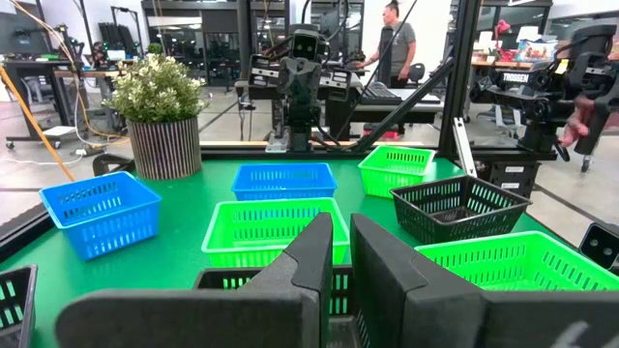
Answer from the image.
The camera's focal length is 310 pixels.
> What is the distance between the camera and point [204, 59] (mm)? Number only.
4685
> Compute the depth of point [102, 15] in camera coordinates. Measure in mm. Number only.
4161
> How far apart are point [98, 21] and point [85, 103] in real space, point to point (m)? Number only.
1.182
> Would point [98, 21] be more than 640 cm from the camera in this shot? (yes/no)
no
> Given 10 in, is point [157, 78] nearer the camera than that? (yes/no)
no
